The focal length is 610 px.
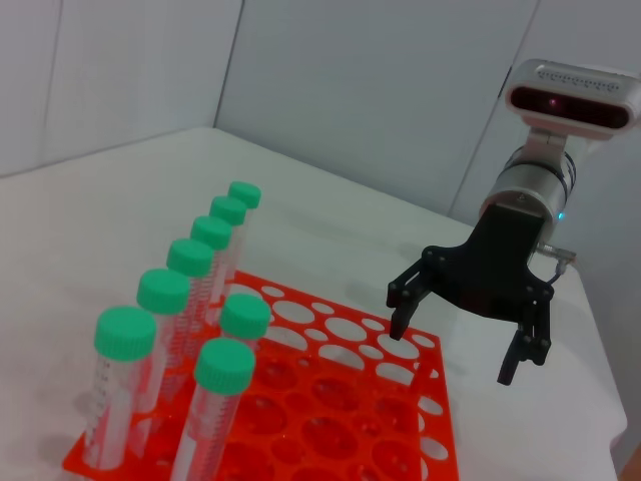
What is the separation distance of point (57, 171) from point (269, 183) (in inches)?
10.41

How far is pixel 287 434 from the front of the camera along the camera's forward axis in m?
0.300

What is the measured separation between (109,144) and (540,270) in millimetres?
571

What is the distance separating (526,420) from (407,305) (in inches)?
6.13

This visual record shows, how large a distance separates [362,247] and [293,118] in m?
0.308

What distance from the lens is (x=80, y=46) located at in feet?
1.950

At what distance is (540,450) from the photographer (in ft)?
1.483

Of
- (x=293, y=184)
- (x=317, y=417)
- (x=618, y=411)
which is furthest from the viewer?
(x=293, y=184)

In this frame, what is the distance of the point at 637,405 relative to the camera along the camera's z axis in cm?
92.6

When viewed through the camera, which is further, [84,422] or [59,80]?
[59,80]

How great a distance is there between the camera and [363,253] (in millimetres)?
680

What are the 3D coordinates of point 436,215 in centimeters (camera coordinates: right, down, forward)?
(18.0, -4.0, 89.6)

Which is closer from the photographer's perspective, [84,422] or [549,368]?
[84,422]

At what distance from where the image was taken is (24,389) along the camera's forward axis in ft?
1.131

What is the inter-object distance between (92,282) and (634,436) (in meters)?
0.807

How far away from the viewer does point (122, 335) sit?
225mm

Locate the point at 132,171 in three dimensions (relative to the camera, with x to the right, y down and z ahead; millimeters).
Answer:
(-199, -78, 675)

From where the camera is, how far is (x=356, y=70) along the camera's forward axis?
877 mm

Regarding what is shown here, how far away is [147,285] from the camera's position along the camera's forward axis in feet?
0.850

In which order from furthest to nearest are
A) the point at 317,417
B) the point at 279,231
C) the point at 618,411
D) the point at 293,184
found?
the point at 293,184 → the point at 279,231 → the point at 618,411 → the point at 317,417

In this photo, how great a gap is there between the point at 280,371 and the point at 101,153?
44.2 cm

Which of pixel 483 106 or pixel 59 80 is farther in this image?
pixel 483 106

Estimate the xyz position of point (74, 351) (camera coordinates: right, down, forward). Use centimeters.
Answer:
(-15.0, 6.8, 38.5)
